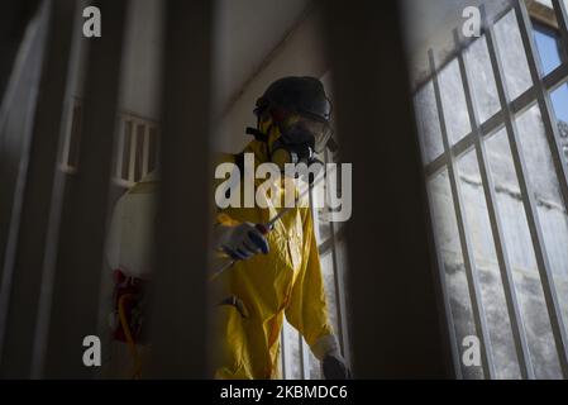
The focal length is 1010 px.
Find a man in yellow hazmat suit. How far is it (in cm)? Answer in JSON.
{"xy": [276, 252], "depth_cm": 367.6}
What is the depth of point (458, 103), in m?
4.028
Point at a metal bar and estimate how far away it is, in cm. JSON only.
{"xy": [497, 228], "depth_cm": 369.9}
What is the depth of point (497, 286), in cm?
377.6
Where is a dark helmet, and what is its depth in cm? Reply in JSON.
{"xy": [296, 98], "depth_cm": 363.5}
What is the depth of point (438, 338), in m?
1.861
